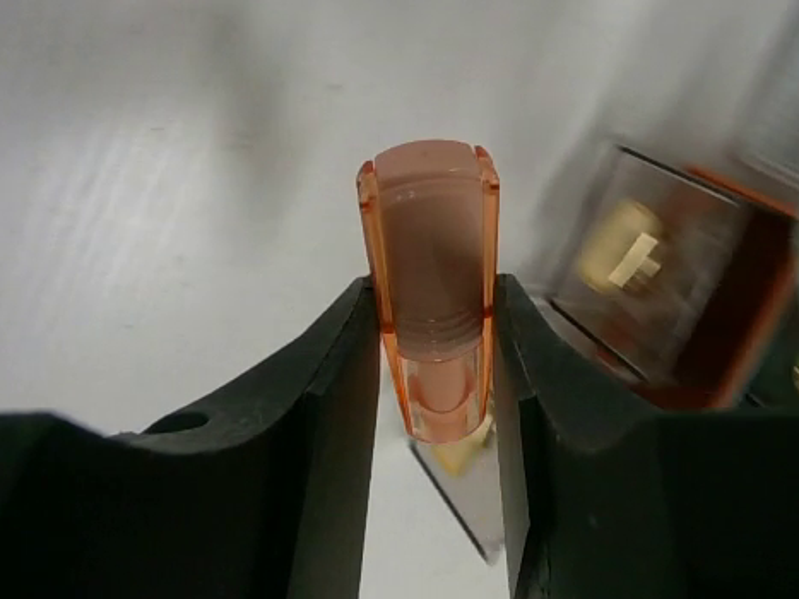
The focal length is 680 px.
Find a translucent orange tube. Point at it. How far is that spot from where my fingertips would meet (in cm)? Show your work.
Where the fingertips would meet: pixel (438, 294), depth ≈ 14.9 cm
Translucent orange tube: pixel (428, 245), depth ≈ 12.7 cm
Ahead = object depth - fingertip depth = 12.7 - 14.9 = -2.2 cm
Right of the fingertips ≈ -0.1 cm
Down from the fingertips ≈ -1.2 cm
Straight-line distance = √(ahead² + right² + down²) = √((-2.2)² + (-0.1)² + (-1.2)²) = 2.5 cm
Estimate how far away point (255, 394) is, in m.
0.086
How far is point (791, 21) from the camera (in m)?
0.327
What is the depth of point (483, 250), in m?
0.131
